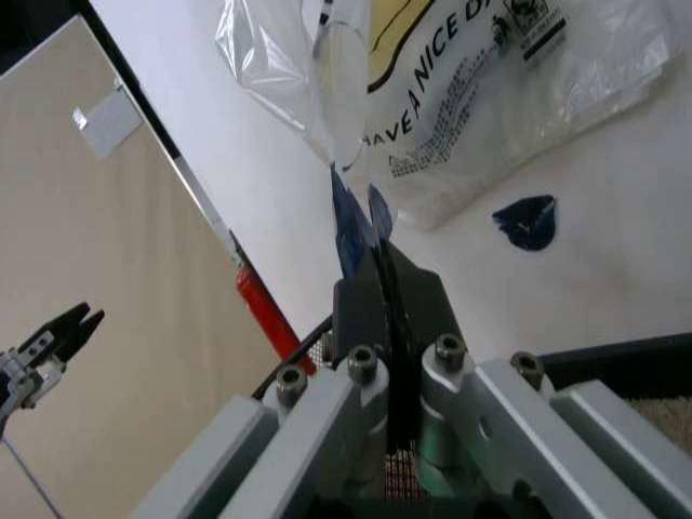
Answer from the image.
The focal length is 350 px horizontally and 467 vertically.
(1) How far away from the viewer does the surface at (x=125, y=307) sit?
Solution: Along the camera's viewing axis, the surface at (x=125, y=307) is 1853 mm out.
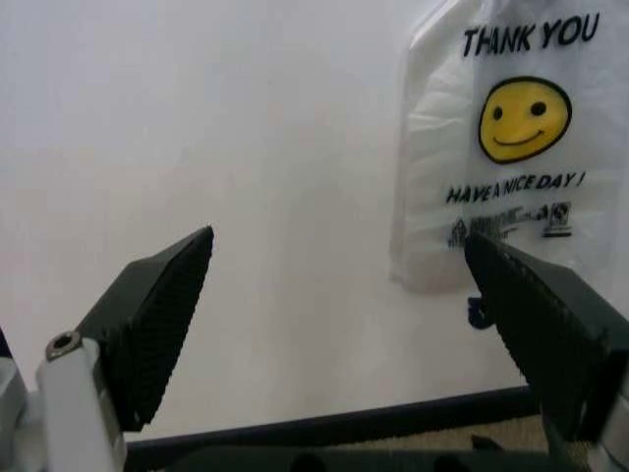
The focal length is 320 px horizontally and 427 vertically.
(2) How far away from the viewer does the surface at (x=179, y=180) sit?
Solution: Along the camera's viewing axis, the surface at (x=179, y=180) is 447 mm out.
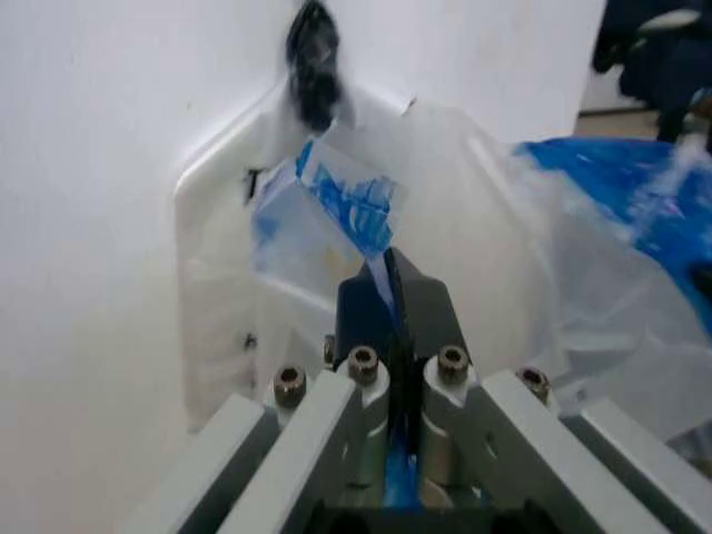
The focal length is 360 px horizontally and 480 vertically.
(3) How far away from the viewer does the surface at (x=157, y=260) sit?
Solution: Along the camera's viewing axis, the surface at (x=157, y=260) is 380 mm out.
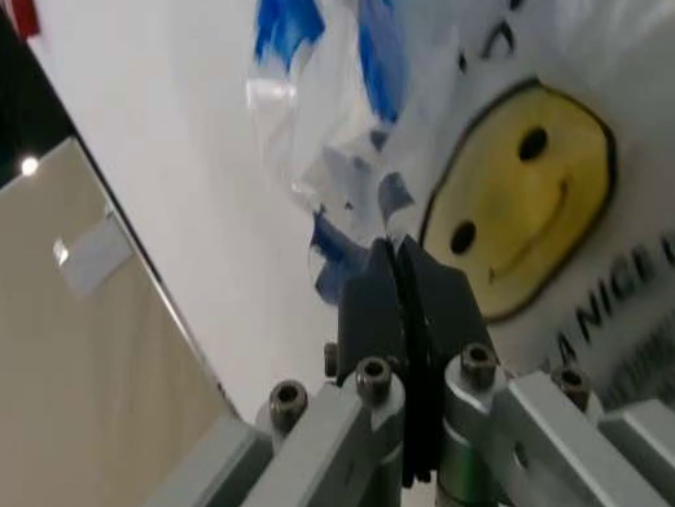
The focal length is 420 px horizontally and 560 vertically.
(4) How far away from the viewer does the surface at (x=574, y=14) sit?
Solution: Along the camera's viewing axis, the surface at (x=574, y=14) is 209 mm out.
